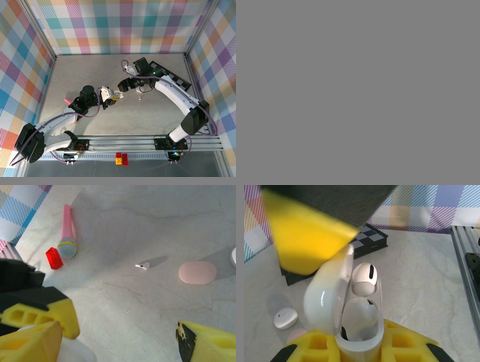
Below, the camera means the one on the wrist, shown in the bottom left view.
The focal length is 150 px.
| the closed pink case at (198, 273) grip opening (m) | 0.041 |
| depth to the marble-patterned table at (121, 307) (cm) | 33.3 |
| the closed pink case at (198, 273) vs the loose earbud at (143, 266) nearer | closed pink case |
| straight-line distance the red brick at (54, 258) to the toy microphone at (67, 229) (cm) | 9.4 |
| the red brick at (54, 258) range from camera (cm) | 43.0 |
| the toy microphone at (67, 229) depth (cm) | 41.3 |
